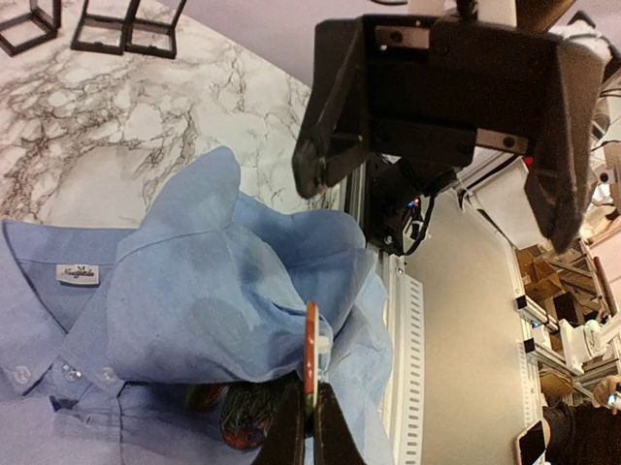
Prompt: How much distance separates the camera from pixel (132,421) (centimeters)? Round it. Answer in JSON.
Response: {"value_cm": 15}

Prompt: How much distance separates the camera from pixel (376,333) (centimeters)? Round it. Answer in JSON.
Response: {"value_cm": 32}

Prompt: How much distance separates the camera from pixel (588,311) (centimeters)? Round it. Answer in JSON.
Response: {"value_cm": 229}

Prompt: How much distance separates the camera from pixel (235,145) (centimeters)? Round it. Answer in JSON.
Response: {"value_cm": 36}

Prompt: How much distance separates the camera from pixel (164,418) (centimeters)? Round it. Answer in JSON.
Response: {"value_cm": 16}

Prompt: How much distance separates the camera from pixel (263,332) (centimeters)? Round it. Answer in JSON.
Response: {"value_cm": 12}

